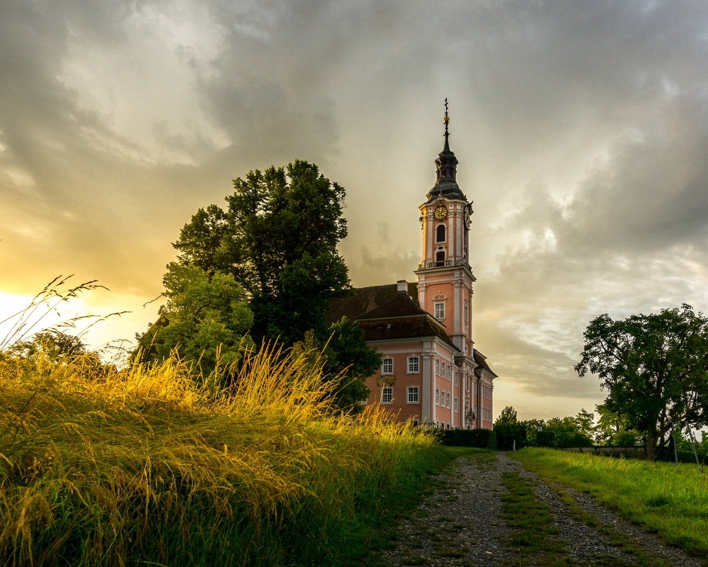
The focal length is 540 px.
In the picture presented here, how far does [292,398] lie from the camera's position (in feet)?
22.6

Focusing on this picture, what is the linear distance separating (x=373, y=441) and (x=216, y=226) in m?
20.3

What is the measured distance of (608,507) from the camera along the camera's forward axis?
8.91 meters

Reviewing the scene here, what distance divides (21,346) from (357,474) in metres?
4.90

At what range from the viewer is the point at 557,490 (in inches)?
437

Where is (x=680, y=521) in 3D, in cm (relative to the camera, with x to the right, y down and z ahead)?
(439, 319, 727)

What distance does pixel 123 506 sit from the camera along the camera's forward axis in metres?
3.61

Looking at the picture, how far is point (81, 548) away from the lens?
3.14 meters

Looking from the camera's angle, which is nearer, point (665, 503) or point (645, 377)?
point (665, 503)

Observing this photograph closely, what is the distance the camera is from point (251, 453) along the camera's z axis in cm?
485

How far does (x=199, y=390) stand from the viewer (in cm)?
734

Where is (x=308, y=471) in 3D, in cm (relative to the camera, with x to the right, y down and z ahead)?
(-47, 194, 560)

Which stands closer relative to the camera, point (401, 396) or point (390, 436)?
point (390, 436)

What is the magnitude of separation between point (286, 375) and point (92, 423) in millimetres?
3542

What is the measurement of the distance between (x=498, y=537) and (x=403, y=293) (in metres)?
45.3

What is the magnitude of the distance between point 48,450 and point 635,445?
132 ft

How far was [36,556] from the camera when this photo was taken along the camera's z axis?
3031 millimetres

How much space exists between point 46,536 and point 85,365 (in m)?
3.18

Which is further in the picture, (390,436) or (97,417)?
(390,436)

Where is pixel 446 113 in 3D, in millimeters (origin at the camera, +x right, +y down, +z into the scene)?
(10945, -20148, 64312)

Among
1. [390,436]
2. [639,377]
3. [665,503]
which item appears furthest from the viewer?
[639,377]

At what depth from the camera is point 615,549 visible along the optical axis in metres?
6.30

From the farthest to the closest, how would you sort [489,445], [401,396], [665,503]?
[401,396] → [489,445] → [665,503]
